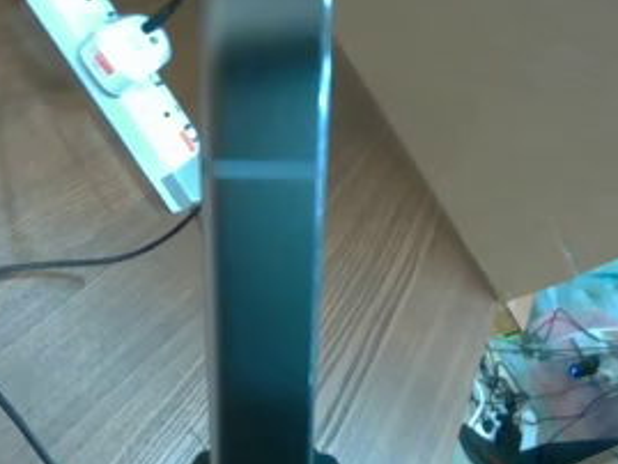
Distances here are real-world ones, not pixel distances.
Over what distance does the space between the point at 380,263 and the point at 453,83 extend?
9.60 inches

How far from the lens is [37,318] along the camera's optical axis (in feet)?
1.504

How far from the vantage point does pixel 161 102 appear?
1.937 ft

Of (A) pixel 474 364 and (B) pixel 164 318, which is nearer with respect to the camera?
(B) pixel 164 318

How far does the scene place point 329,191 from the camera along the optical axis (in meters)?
0.777

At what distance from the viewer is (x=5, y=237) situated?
463 mm

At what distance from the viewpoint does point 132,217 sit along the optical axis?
1.815ft

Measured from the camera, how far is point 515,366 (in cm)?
262.4

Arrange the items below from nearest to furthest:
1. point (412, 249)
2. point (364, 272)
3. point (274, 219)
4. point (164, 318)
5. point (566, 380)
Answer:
point (274, 219)
point (164, 318)
point (364, 272)
point (412, 249)
point (566, 380)

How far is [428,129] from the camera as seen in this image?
3.042 ft

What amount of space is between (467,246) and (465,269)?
0.136 ft

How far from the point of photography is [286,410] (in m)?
0.058

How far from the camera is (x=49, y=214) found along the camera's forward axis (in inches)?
19.51

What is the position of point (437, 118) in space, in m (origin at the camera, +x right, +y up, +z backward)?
(0.155, 0.139, -0.915)

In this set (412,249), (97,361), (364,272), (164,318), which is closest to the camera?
(97,361)

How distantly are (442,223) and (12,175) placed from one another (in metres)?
0.591

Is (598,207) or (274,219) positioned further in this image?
(598,207)

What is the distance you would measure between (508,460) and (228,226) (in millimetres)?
2463

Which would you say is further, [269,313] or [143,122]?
[143,122]

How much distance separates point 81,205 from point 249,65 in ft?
1.629

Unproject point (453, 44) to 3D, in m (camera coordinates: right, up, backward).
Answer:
(0.165, 0.216, -0.866)

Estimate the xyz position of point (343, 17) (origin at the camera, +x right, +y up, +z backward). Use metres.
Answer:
(0.040, 0.260, -0.902)

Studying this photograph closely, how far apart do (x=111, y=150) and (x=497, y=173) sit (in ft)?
1.709
